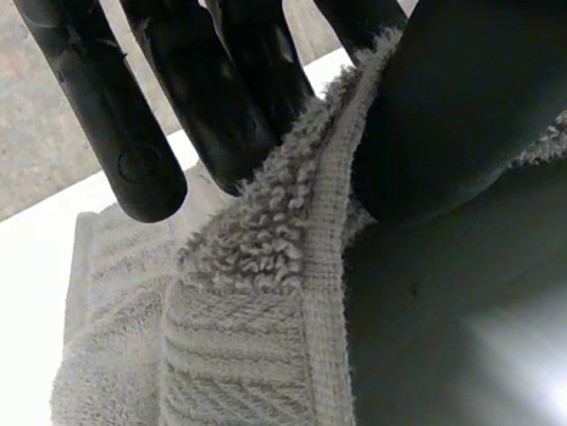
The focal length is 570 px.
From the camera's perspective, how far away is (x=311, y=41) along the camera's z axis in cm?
68.5

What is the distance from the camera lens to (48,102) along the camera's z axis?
0.627m

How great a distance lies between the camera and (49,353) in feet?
1.199

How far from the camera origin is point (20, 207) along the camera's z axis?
0.649 m

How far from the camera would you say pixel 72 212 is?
0.570m

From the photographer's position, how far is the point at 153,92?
0.666 metres

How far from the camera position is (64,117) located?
636 mm

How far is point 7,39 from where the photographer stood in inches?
23.60
